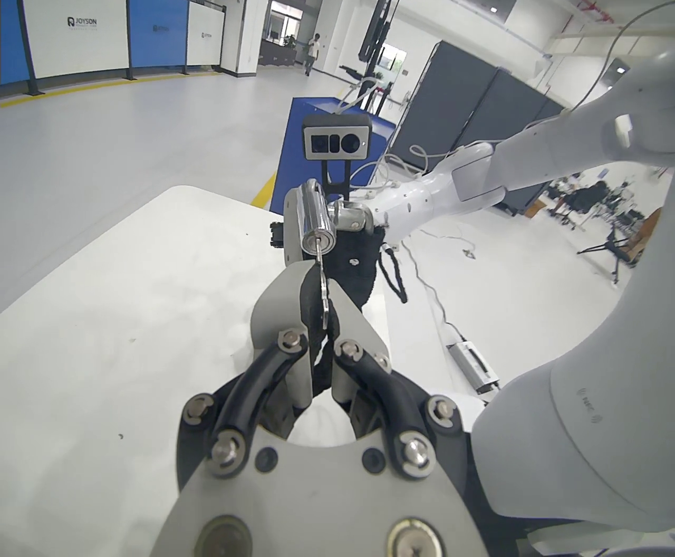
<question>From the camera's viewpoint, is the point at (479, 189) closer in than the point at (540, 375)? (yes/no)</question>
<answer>no</answer>
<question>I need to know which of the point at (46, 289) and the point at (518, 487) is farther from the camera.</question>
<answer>the point at (46, 289)</answer>
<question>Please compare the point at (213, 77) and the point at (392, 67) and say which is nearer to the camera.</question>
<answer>the point at (213, 77)</answer>
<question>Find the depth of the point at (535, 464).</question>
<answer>roughly 28.8 cm</answer>
